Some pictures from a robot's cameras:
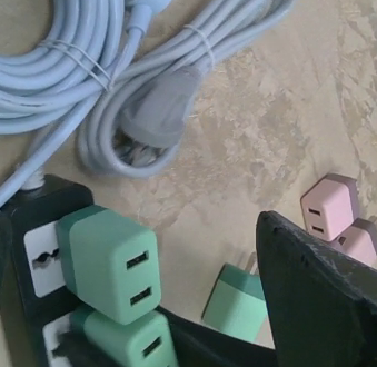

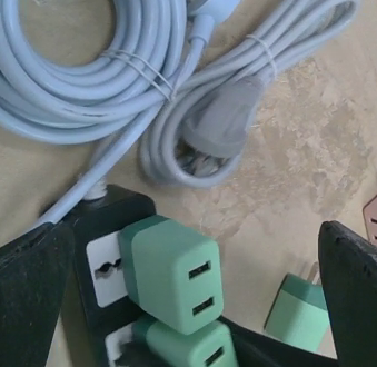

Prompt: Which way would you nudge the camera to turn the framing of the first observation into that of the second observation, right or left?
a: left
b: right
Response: a

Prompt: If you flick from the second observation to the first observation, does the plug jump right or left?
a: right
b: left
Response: b

